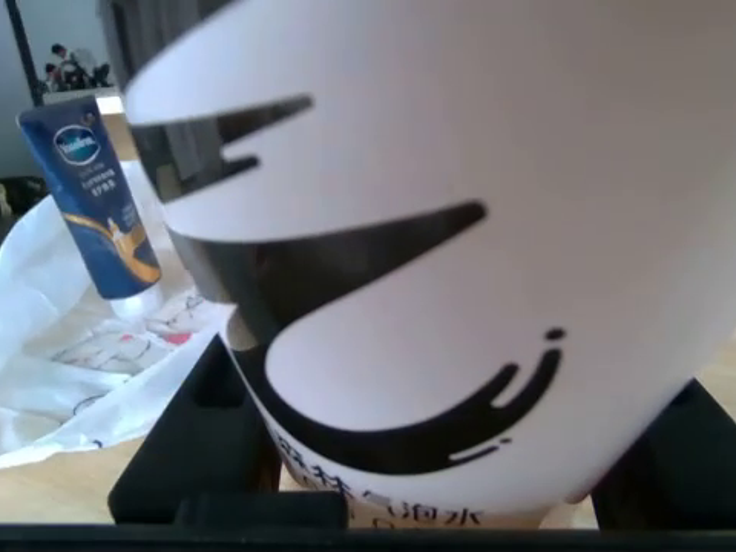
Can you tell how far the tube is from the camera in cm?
Close to 42 centimeters.

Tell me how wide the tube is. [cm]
Somewhere near 6 centimeters.

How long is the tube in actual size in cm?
Around 19 centimeters long.

